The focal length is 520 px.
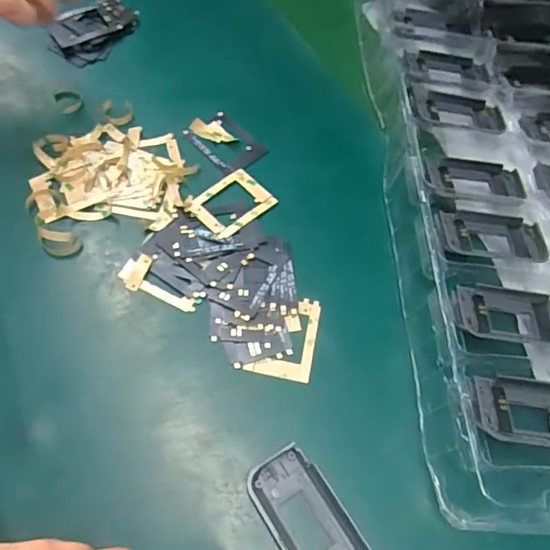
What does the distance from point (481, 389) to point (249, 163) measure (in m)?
0.22

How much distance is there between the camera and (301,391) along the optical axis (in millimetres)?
308

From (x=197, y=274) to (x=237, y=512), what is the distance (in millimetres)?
144

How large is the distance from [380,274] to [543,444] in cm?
13.7

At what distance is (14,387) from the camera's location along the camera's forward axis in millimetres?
289

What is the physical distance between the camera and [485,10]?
49.3cm

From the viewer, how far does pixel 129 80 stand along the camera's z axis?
1.399 feet

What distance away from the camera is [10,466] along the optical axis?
0.27 metres

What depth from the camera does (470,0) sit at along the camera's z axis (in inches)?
19.54

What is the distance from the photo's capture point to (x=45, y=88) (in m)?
0.41

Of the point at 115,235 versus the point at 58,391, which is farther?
the point at 115,235

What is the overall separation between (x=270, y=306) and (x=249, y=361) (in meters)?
0.04

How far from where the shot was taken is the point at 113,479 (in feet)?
0.90

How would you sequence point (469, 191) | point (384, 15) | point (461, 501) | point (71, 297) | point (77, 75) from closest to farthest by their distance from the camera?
point (461, 501) → point (71, 297) → point (469, 191) → point (77, 75) → point (384, 15)

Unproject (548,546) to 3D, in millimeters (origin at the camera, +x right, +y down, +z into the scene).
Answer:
(145, 144, 276)

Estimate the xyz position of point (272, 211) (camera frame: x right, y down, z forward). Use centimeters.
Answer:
(-0.2, -4.5, 37.1)

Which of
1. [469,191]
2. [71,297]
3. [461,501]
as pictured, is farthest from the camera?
[469,191]

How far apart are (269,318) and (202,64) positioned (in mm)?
238

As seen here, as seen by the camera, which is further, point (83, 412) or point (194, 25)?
point (194, 25)

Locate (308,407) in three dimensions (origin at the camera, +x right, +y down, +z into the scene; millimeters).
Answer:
(20, 78, 303)

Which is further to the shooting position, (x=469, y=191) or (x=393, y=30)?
(x=393, y=30)

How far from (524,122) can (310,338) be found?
27.0 centimetres

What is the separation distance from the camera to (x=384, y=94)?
434 millimetres
